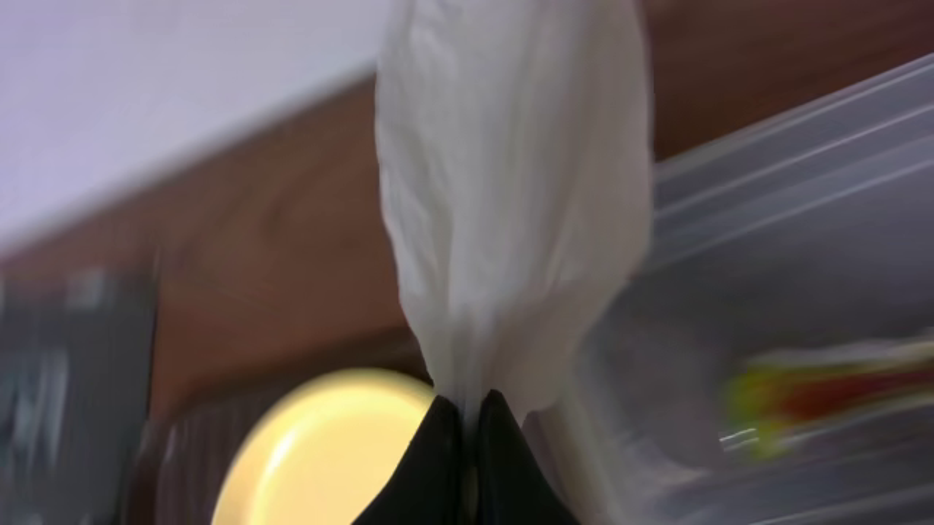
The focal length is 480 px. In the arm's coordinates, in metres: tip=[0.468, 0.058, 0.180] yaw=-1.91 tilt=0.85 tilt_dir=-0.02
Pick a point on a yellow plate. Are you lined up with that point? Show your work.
Yellow plate: pixel (318, 457)
Where the gripper would land, going straight down: (578, 440)
Gap right in the image: about -0.160 m
Gap up in the image: about -0.011 m
Image right, in the arm's axes = (cos(yaw), sin(yaw)) = (cos(-1.91), sin(-1.91)) = (-0.333, -0.943)
Image up, in the arm's axes = (-sin(yaw), cos(yaw)) = (0.943, -0.333)
Move = gap right * image right + gap up * image up = -0.160 * (-0.333, -0.943) + (-0.011) * (0.943, -0.333) = (0.043, 0.155) m
New position = tip + move = (0.468, 0.058) + (0.043, 0.155) = (0.511, 0.213) m
Length of the move = sqrt(0.043^2 + 0.155^2) = 0.161 m
Lined up (within 0.02 m)? 0.161 >= 0.02, so no
